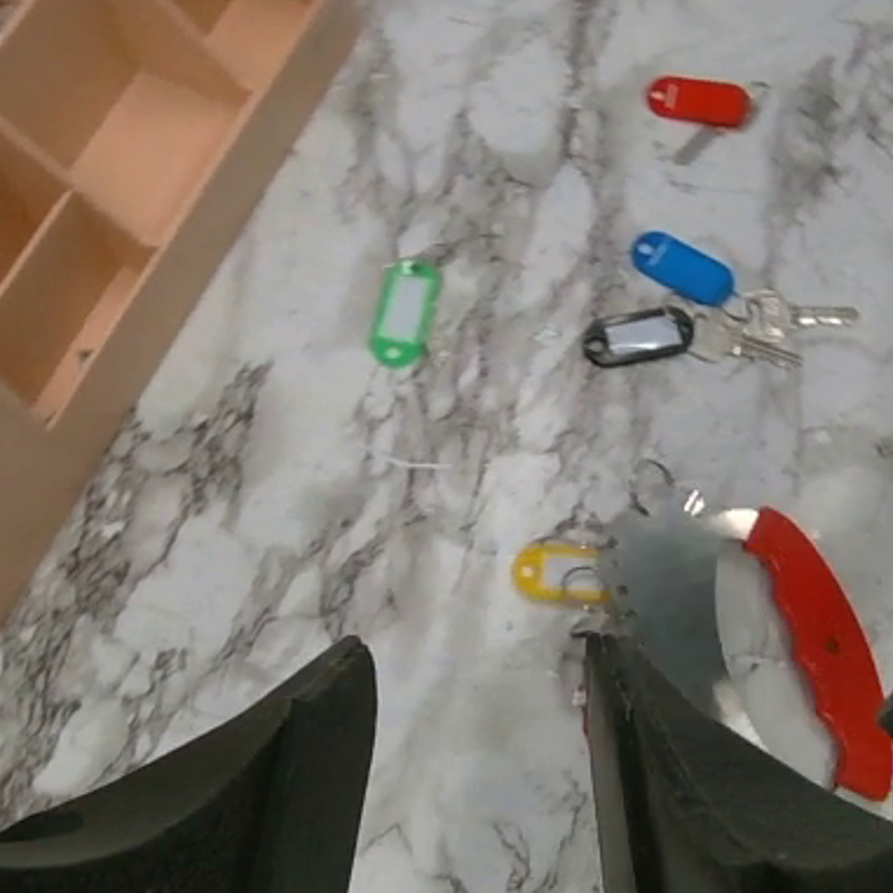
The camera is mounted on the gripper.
estimated width of the yellow key located at column 559, row 573 (centimeters) = 3.3
